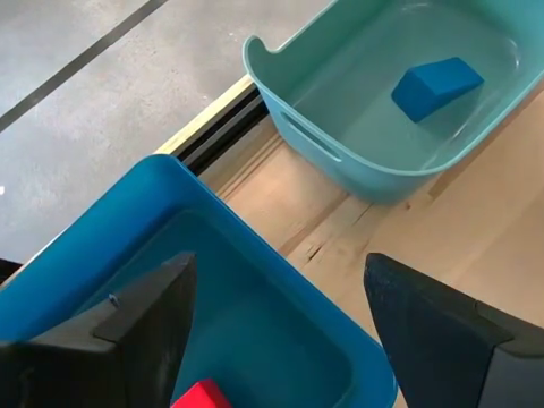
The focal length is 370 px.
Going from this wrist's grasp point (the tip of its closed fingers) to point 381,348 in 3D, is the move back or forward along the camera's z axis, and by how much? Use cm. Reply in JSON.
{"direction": "forward", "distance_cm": 5.0}

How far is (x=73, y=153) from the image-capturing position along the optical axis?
1385 mm

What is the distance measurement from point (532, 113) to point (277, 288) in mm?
223

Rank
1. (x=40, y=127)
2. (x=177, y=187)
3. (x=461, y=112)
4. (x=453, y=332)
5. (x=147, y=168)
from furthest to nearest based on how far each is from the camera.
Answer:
(x=40, y=127) > (x=461, y=112) > (x=177, y=187) > (x=147, y=168) > (x=453, y=332)

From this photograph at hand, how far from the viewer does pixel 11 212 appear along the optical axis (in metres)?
1.332

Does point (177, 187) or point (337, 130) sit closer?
point (177, 187)

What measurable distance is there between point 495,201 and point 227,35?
145.5cm

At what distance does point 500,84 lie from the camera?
279mm

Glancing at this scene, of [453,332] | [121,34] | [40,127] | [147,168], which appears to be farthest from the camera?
[121,34]

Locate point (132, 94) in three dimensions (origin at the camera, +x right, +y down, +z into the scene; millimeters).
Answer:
(-563, -439, 1446)

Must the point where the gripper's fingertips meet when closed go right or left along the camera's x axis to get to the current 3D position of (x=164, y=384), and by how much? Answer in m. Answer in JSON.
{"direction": "left", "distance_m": 0.028}

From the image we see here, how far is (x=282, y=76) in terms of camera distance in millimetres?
277

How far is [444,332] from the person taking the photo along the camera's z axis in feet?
0.235

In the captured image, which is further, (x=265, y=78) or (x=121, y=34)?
(x=121, y=34)

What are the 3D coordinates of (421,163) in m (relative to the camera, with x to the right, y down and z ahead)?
(0.105, -0.028, 0.264)

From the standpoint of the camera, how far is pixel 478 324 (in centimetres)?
6.7

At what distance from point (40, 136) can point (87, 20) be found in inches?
23.83

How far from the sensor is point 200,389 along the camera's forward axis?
201mm

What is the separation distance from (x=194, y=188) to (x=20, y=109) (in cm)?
168.4

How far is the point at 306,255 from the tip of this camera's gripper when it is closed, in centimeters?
14.7

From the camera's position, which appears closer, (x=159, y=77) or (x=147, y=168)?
(x=147, y=168)

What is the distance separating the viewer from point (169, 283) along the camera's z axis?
0.263ft

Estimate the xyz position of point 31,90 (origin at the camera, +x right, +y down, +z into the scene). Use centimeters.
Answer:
(-104.1, -49.2, 152.7)

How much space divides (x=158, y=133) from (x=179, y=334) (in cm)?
137.6

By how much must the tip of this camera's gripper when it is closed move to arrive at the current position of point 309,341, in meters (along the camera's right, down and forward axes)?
(0.019, 0.067, 0.123)

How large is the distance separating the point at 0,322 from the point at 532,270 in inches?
12.95

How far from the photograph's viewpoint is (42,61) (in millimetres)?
1576
